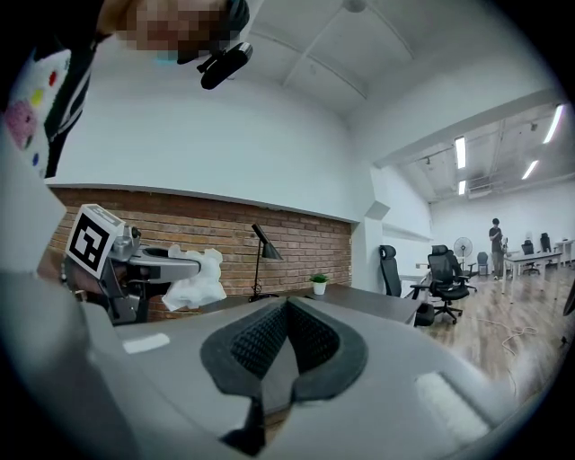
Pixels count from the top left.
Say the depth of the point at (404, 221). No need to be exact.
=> 222 centimetres
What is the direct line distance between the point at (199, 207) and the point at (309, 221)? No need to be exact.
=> 94 centimetres
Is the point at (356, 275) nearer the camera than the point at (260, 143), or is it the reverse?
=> The point at (260, 143)
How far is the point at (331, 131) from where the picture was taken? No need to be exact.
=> 148 centimetres
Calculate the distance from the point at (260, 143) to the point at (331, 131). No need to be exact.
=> 107 centimetres
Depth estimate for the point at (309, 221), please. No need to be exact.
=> 128 centimetres
